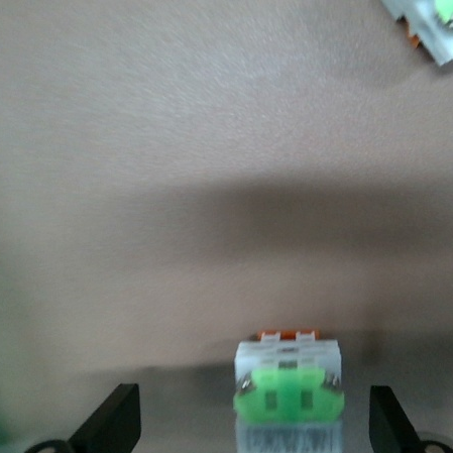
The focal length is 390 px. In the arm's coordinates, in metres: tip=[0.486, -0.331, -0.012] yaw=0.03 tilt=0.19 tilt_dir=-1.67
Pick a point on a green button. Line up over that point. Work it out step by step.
Green button: pixel (290, 399)
Where the gripper would land: (256, 394)
Error right in the picture ≈ 0.015 m
Error up in the picture ≈ 0.020 m
Picture right, in the arm's axes = (cos(yaw), sin(yaw)) = (cos(0.03), sin(0.03)) = (1.000, 0.030)
Picture up, in the arm's axes = (-sin(yaw), cos(yaw)) = (-0.030, 1.000)
Move = error right · picture right + error up · picture up = 0.015 · (1.000, 0.030) + 0.020 · (-0.030, 1.000) = (0.014, 0.020) m
Goal = tip + move = (0.486, -0.331) + (0.014, 0.020) = (0.500, -0.311) m
Length of the move = √(0.014² + 0.020²) = 0.024 m
Lined up before the move (within 0.02 m)? 0.024 ≥ 0.02, so no
